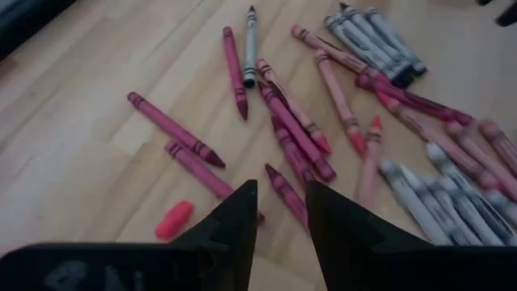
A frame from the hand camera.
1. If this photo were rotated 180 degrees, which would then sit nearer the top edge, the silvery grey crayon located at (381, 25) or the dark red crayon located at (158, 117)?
the dark red crayon
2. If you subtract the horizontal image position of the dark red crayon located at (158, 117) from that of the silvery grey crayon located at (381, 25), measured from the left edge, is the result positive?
yes
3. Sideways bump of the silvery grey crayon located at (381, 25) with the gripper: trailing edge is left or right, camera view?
left
